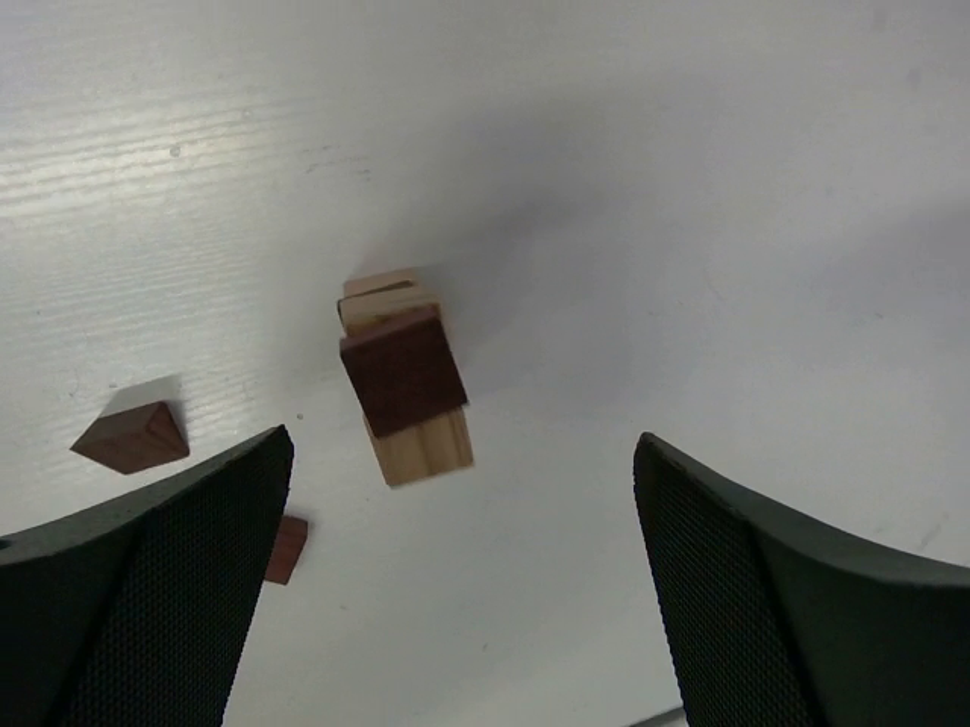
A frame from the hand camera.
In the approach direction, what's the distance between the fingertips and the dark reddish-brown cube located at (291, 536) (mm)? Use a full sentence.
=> Looking down the gripper's axis, the fingertips are behind the dark reddish-brown cube located at (291, 536) by 34 mm.
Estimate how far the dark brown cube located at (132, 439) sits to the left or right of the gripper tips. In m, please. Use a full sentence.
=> The left/right gap between the gripper fingers and the dark brown cube located at (132, 439) measures 0.135 m left.
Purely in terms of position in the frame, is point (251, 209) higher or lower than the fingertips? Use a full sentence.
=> Point (251, 209) is higher in the frame.
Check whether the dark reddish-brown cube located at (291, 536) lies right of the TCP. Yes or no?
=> No
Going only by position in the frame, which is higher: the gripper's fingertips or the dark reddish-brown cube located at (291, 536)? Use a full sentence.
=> In the frame, the gripper's fingertips appear higher than the dark reddish-brown cube located at (291, 536).
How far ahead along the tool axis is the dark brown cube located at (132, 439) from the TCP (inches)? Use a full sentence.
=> The remaining forward travel before the fingers are even with the dark brown cube located at (132, 439) is 1.7 in.
